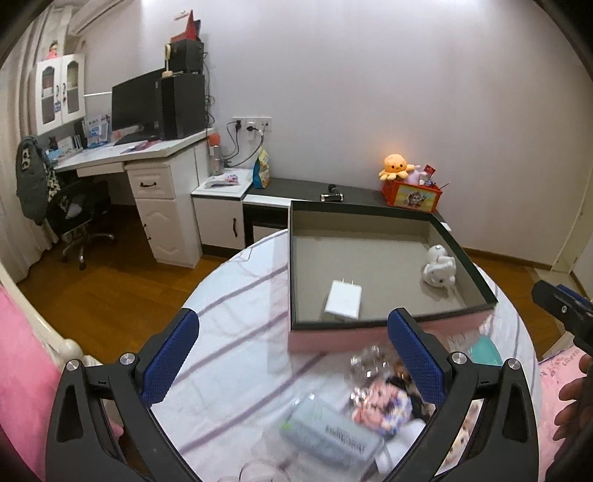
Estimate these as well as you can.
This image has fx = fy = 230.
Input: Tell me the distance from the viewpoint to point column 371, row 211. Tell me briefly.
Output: 382 mm, roughly.
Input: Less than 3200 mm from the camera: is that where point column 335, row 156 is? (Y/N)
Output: Y
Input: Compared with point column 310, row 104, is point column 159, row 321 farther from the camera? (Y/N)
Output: N
